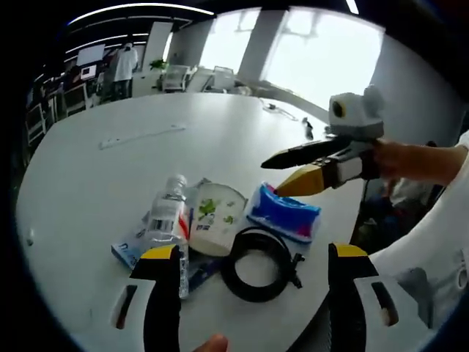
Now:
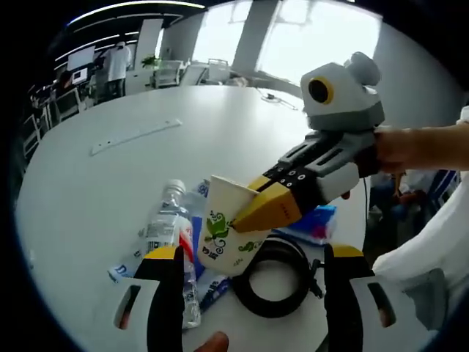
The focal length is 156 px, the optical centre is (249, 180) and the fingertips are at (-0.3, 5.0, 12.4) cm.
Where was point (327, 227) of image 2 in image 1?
[312, 227]
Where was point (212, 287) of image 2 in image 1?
[202, 267]
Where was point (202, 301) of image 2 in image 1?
[192, 279]
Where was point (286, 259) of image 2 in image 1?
[269, 250]
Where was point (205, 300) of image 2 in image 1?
[194, 278]
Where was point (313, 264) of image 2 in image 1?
[294, 257]
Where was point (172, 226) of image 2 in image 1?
[174, 209]
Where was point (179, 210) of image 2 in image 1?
[181, 198]
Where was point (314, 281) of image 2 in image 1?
[294, 273]
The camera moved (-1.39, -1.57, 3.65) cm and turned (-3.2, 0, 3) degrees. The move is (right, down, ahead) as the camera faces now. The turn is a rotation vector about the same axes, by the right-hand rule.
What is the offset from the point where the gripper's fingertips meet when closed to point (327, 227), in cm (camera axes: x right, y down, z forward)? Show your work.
In image 1: (312, 227)
Lens distortion: too large to triangulate
Depth ≈ 25.0 cm
Right of the camera ≈ 14.3 cm
Down from the camera ≈ 8.5 cm
Offset = (right, down, depth) - fingertips = (14.3, 8.5, 25.0) - (-0.3, 5.0, 12.4) = (14.6, 3.5, 12.6) cm
If I closed now, would that point be between the fingertips? no
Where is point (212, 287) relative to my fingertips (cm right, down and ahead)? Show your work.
In image 1: (202, 267)
Lens distortion: too large to triangulate
Depth ≈ 14.9 cm
Right of the camera ≈ -4.4 cm
Down from the camera ≈ 12.5 cm
Offset = (right, down, depth) - fingertips = (-4.4, 12.5, 14.9) - (-0.3, 5.0, 12.4) = (-4.1, 7.5, 2.5) cm
If I closed now, would that point be between the fingertips? no
